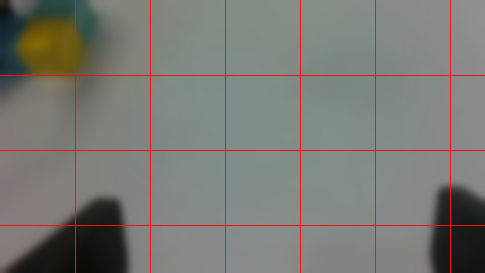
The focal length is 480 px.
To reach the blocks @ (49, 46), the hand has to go left.
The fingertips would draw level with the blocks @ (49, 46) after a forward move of 31 cm.
